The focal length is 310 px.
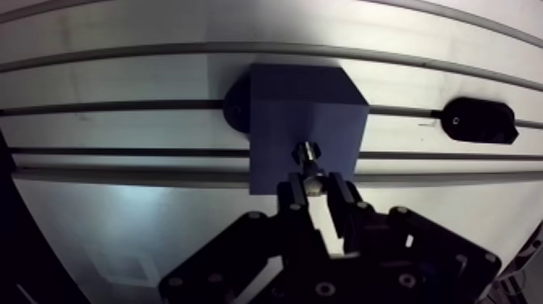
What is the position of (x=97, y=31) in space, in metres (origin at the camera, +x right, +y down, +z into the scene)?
(-0.132, -0.101, 0.213)

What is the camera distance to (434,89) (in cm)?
25.0

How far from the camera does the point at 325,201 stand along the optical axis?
12.39 inches

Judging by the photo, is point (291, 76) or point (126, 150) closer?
point (291, 76)

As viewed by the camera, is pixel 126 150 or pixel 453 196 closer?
pixel 126 150

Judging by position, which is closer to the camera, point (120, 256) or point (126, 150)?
point (126, 150)

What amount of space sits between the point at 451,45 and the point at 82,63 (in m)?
0.324

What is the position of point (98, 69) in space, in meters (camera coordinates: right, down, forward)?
(-0.138, -0.073, 0.233)

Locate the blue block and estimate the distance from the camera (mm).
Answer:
(299,105), 184 mm

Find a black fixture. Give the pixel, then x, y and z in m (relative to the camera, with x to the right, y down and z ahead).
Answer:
(479,120), at (0.218, -0.035, 0.250)

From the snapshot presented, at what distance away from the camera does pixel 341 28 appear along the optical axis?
0.221 metres

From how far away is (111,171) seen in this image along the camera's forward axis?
0.971ft

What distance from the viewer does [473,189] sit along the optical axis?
12.29 inches

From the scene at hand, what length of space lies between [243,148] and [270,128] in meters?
0.095

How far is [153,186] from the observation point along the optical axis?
294mm

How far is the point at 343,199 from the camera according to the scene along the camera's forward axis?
14.5cm

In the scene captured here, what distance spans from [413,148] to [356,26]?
0.141m

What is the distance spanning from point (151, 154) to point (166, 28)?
0.406 feet

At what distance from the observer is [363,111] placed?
0.186m

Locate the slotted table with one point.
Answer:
(121, 219)
